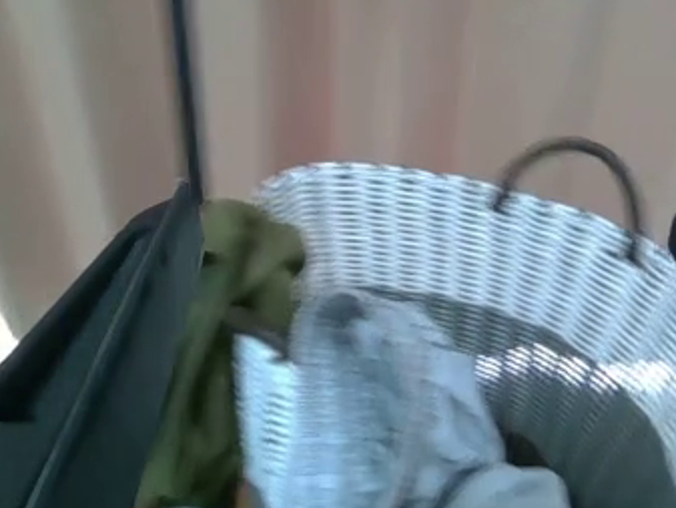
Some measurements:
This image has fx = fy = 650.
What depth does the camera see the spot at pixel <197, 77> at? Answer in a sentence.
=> Its depth is about 32.9in.
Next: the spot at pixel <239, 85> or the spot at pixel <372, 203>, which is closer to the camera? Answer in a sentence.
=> The closer one is the spot at pixel <372, 203>.
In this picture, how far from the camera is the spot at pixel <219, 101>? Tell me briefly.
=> 33.9in, roughly.
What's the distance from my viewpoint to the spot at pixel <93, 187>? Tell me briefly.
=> Estimated at 36.8in.
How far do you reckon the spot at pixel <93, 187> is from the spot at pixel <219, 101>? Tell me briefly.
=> Somewhere around 8.9in.
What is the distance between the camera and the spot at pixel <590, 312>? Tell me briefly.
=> 24.3in, roughly.
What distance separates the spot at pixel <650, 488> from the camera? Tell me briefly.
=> Maybe 22.0in.
